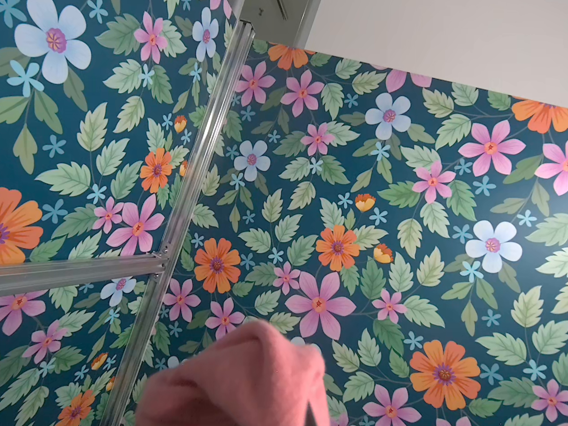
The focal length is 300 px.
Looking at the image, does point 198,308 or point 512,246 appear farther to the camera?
point 198,308

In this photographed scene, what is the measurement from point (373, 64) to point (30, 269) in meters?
0.676

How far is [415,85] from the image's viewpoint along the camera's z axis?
1.961 feet

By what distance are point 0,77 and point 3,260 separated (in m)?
0.221

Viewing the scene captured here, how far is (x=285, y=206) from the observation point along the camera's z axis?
2.147ft

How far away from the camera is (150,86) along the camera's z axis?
521 mm

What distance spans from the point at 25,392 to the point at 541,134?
0.984 m

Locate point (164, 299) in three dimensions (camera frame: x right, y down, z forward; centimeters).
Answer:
(-29.1, 19.7, 72.4)

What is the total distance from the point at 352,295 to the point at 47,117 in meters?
0.562

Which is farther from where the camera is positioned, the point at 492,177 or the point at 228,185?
the point at 228,185

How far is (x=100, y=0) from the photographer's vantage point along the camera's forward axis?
0.399 metres

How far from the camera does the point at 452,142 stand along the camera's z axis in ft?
1.877

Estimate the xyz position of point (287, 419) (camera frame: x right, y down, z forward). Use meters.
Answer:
(0.001, 0.045, 0.068)

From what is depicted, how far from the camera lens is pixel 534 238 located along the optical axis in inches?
20.69

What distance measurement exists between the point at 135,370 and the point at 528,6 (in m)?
1.130

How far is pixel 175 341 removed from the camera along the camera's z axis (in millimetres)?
710

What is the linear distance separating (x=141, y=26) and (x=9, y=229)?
329 mm

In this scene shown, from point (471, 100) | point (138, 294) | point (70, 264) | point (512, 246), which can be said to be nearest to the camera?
point (70, 264)

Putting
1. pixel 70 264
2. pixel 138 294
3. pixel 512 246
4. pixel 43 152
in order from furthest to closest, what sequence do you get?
pixel 138 294 → pixel 512 246 → pixel 70 264 → pixel 43 152

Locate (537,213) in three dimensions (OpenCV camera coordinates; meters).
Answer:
(0.444, 0.002, 0.527)

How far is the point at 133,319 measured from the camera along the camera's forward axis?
0.699 m

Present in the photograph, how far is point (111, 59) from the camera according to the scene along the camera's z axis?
441mm

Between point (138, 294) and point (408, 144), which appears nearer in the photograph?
point (408, 144)
